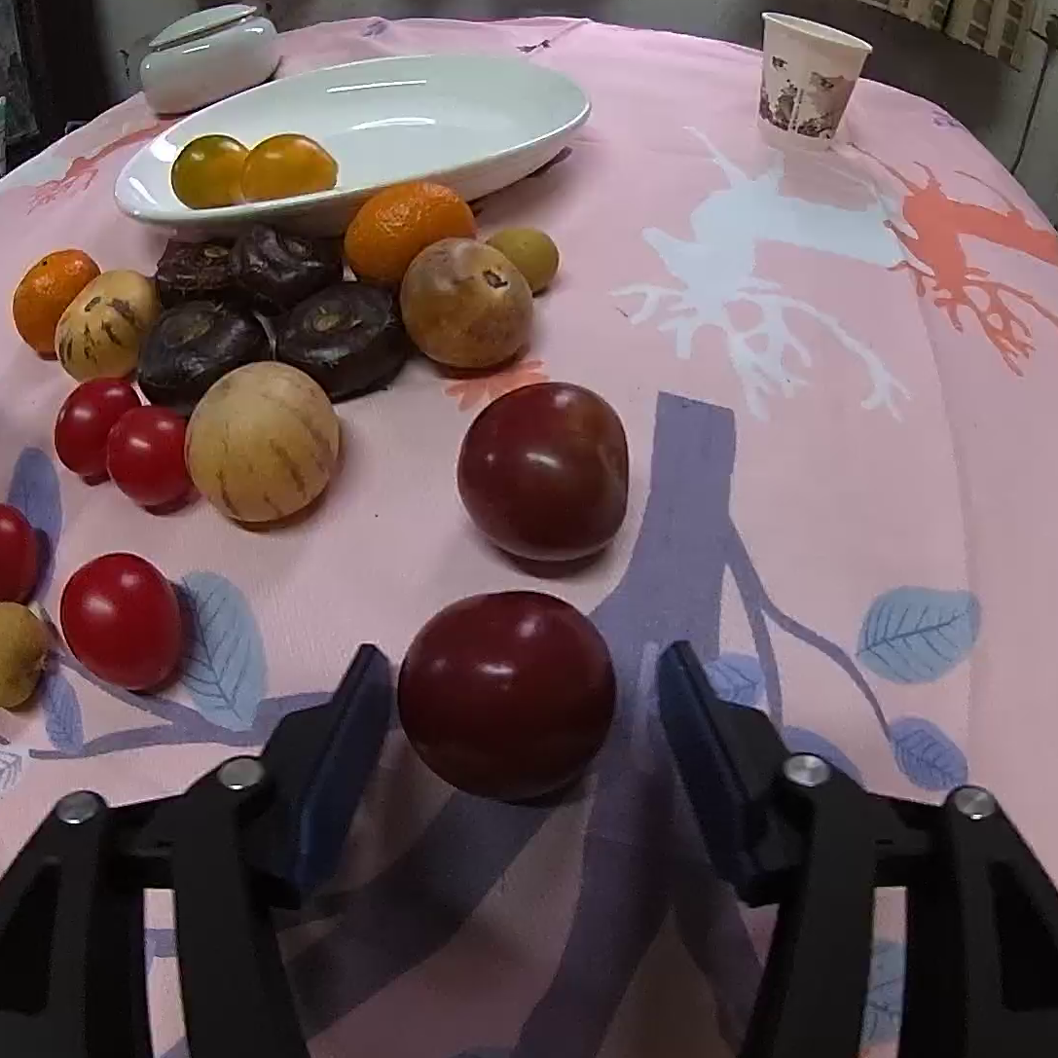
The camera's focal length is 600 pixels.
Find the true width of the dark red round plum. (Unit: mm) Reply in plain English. Somewhere near 39 mm.
